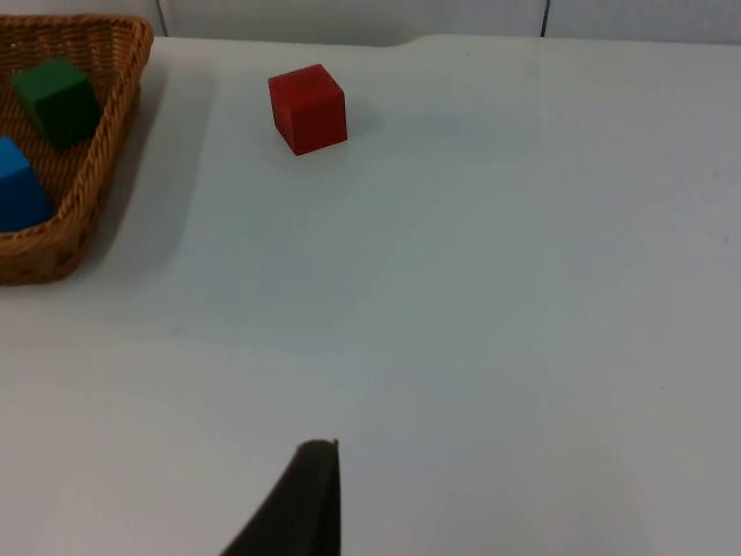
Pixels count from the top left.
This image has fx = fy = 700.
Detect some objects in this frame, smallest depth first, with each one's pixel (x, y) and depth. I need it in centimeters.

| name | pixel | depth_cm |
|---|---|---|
| green cube | [57, 96] | 57.1 |
| red cube | [308, 105] | 57.4 |
| brown wicker basket | [114, 51] | 64.9 |

